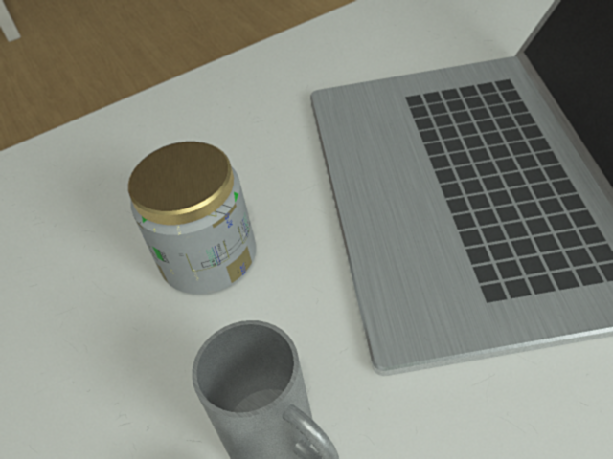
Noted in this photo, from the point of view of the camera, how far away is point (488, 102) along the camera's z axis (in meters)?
0.64

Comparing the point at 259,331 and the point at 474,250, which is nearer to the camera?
the point at 259,331

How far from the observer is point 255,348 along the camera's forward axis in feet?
1.38

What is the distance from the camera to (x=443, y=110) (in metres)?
0.64

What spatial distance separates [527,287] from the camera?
49.1 centimetres

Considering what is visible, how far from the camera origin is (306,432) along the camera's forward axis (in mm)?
364

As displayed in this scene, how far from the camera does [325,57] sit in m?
0.74

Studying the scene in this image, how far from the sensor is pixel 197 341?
50.5 centimetres

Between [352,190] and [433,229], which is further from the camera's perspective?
[352,190]

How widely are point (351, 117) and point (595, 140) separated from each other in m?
0.23

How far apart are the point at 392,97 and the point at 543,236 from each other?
0.750 feet

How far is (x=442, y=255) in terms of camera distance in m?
0.52

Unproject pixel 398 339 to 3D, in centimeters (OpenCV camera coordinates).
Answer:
(6.9, 8.3, 47.3)

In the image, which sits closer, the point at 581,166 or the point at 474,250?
the point at 474,250

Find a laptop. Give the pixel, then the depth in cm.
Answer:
(480,197), 55.6 cm

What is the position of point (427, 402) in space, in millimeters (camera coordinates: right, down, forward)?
(87, 124, 452)

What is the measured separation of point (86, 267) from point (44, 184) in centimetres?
13.4

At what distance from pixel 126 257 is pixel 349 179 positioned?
0.707 feet
